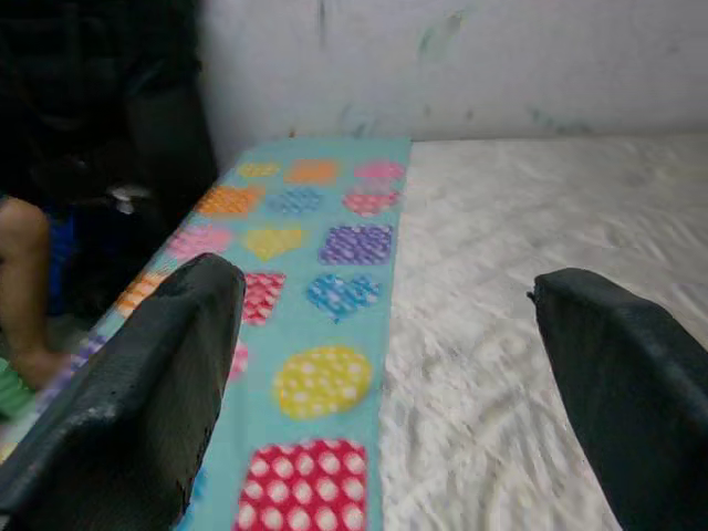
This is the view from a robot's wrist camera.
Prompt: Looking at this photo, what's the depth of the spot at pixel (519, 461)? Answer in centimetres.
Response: Approximately 47.2 centimetres.

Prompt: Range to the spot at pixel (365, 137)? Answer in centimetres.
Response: The depth is 130.6 centimetres.

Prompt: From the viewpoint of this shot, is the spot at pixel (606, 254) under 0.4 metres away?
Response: no

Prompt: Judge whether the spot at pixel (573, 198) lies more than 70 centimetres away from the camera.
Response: yes

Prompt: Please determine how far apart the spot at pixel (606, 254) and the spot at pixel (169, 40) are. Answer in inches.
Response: About 39.3 inches.

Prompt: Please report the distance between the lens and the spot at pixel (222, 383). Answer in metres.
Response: The depth is 0.088 metres.

